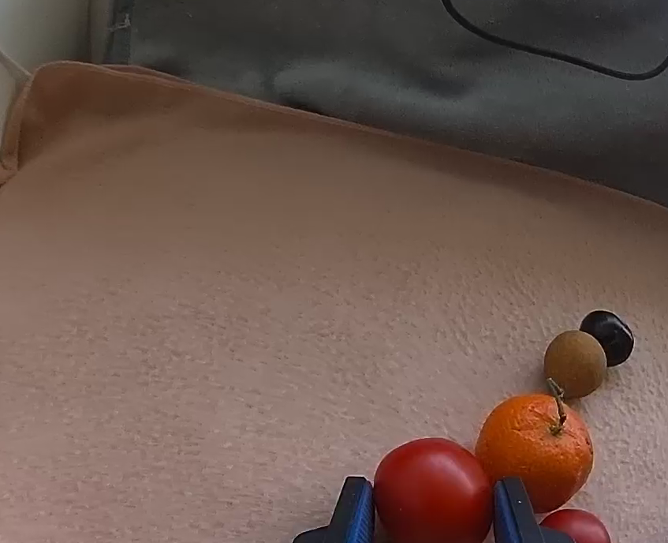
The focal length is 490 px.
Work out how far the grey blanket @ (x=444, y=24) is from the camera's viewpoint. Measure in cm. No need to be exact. 24 centimeters.
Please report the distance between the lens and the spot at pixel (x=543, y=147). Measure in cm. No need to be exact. 27 centimeters.
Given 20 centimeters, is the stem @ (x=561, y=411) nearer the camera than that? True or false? True.
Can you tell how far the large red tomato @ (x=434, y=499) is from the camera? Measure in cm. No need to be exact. 10 centimeters.
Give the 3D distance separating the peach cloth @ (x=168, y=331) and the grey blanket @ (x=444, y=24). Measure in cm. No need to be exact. 21 centimeters.
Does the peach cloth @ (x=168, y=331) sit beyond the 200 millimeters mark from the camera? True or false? False.
